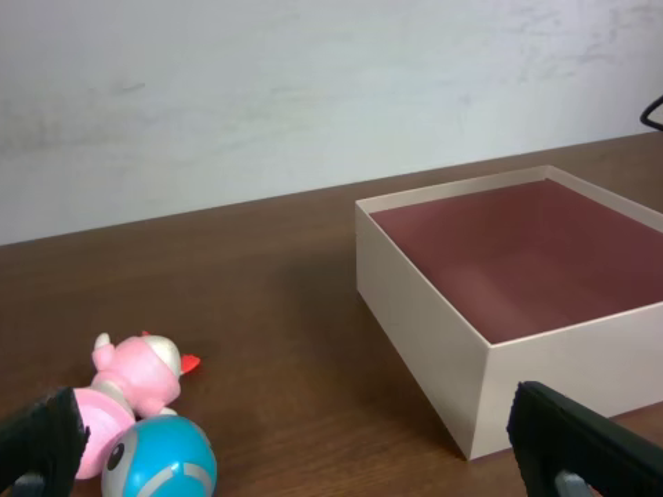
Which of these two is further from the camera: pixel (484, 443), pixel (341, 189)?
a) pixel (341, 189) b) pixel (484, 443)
a)
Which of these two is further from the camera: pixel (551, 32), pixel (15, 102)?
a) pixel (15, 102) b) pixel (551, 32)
b)
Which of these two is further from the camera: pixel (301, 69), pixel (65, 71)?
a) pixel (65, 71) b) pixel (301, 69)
b)
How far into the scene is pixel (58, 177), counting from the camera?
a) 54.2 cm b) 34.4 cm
a)
